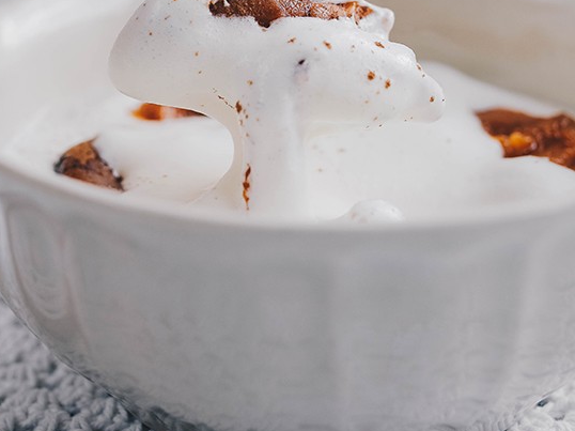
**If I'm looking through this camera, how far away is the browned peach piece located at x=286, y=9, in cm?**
approx. 37.0 cm

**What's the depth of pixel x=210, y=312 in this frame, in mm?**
approx. 314 mm

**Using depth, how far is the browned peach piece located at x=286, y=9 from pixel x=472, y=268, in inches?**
approx. 3.2 in

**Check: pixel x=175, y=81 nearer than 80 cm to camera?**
yep

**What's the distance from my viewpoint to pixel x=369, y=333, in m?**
approx. 0.313 m

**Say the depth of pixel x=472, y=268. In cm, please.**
approx. 30.9 cm

